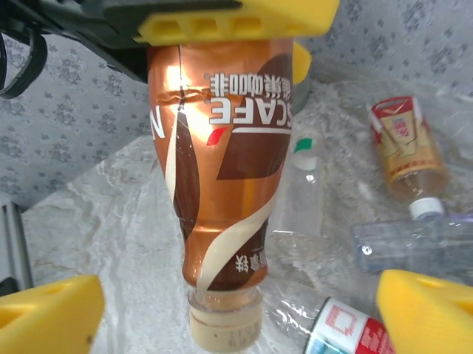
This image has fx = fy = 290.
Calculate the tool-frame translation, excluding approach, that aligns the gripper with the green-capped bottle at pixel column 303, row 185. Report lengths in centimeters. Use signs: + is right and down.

(9.8, 12.2)

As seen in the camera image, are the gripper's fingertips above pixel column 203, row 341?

yes

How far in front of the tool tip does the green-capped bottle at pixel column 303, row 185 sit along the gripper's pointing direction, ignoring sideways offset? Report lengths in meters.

0.314

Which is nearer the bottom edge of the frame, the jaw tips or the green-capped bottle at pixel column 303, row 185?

the jaw tips

